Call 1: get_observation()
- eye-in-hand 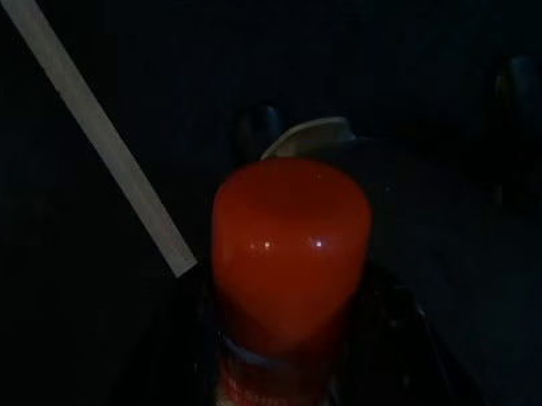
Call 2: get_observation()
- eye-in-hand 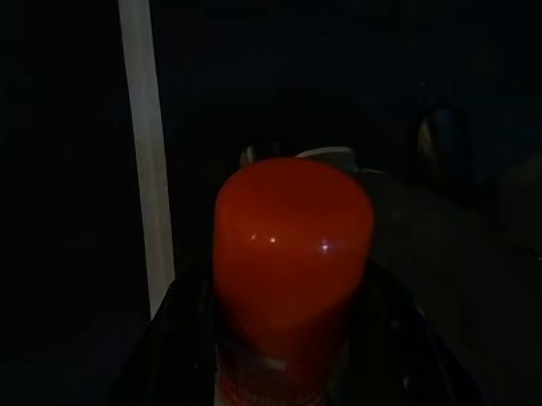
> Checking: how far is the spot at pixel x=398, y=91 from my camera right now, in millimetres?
664 millimetres
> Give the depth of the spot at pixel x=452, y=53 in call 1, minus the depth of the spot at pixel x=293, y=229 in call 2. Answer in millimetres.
503 millimetres
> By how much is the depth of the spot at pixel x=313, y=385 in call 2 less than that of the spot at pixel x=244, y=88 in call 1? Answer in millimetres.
477 millimetres
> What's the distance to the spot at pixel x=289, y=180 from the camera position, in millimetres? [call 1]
84 millimetres
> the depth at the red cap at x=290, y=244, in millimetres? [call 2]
78 millimetres
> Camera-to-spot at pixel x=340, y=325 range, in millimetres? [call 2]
88 millimetres
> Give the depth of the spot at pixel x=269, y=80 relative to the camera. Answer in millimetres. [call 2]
627 millimetres
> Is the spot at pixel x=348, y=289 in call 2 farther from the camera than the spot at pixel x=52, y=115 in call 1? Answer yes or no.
no
